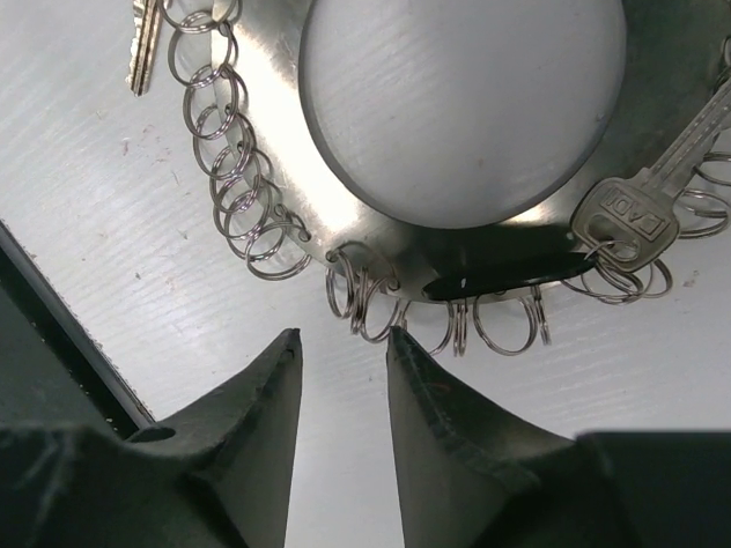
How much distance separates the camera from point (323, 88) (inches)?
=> 5.8
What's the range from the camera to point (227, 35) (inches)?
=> 5.7
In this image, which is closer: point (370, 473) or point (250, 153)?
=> point (250, 153)
